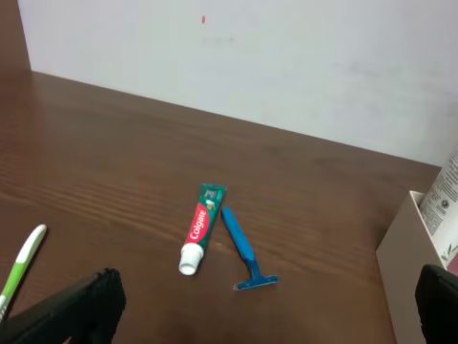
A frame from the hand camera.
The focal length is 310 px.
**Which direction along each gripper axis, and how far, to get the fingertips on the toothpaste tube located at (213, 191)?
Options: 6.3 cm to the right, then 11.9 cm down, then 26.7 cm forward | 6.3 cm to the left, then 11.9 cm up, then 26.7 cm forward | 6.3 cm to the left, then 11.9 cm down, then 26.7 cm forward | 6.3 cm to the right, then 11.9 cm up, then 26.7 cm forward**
6.3 cm to the left, then 11.9 cm down, then 26.7 cm forward

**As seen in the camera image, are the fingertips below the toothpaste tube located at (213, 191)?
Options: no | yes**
yes

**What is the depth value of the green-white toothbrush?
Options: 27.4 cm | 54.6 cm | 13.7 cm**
27.4 cm

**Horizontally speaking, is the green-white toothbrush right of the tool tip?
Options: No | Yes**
No

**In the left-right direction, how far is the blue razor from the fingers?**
0.4 cm to the left

